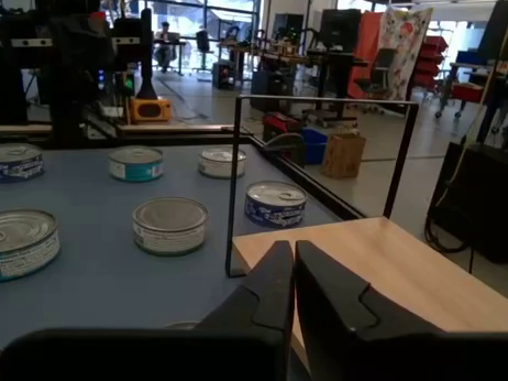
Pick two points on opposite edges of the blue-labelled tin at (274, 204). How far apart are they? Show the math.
Actual span: about 7.7 cm
Endpoints: (245, 202), (303, 207)
Apparent span = sqrt((303 - 245)^2 + (207 - 202)^2) = 58 px
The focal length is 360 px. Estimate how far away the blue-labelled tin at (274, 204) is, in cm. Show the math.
Depth = focal length * actual span / apparent span = 360 * 7.7 / 58 = 47.8 cm
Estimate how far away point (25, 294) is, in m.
0.309
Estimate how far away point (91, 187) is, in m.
0.526
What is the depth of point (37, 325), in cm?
27.9
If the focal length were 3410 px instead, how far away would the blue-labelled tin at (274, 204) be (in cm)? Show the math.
Depth = focal length * actual span / apparent span = 3410 * 7.7 / 58 = 452.7 cm
